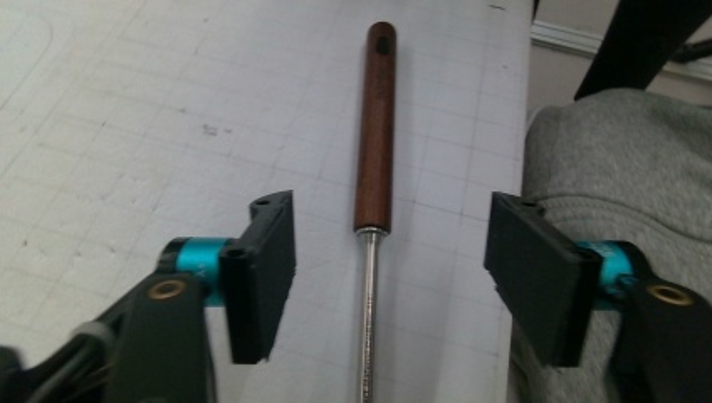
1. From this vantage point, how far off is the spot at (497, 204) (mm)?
101 mm.
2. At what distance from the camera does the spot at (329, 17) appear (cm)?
22.9 cm.
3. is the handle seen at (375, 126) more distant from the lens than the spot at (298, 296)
Yes.
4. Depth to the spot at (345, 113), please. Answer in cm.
19.9 cm.
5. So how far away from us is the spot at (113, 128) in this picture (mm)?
190 mm.
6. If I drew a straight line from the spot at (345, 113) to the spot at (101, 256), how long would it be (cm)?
13.5 cm.
